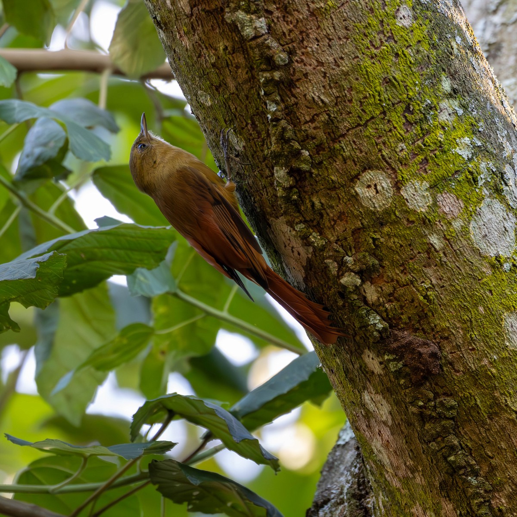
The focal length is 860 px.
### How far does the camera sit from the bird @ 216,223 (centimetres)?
~54.0 cm

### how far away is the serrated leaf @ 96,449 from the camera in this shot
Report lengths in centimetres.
~46.7 cm

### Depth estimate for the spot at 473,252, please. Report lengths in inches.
~16.0 in

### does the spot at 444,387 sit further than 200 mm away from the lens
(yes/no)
yes

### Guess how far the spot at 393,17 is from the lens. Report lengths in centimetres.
~40.3 cm

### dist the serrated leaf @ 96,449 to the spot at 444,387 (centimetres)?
~19.1 cm

